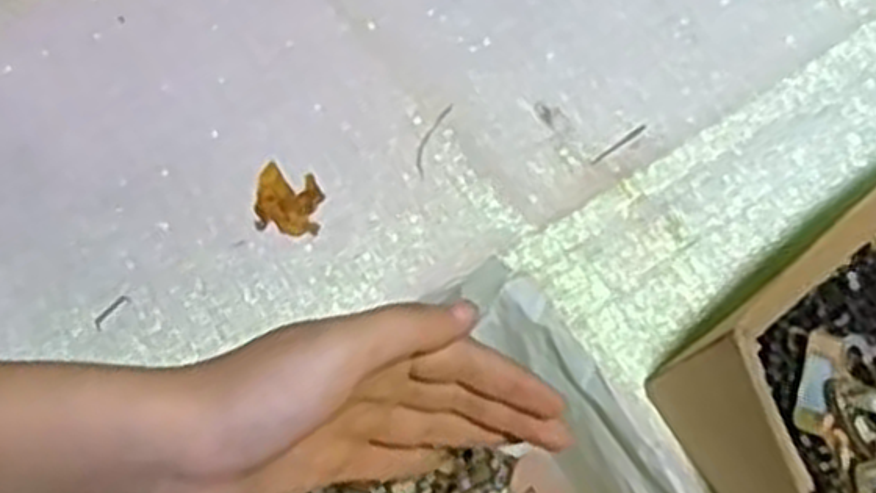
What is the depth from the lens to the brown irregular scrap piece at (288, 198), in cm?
59.1
